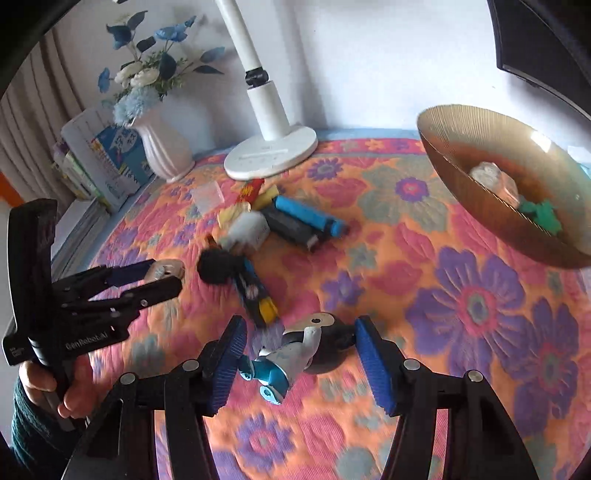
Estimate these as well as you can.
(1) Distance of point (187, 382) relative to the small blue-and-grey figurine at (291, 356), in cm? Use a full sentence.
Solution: The real-world distance between the small blue-and-grey figurine at (291, 356) and point (187, 382) is approximately 5cm.
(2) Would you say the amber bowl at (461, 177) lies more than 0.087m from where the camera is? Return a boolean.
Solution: True
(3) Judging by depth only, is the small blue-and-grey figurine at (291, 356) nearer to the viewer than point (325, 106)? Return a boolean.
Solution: True
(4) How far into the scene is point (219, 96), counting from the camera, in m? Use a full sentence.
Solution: The range from the camera to point (219, 96) is 0.36m.
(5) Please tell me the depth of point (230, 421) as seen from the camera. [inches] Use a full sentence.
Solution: Point (230, 421) sits 5in from the camera.
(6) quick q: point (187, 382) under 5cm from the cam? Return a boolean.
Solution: False
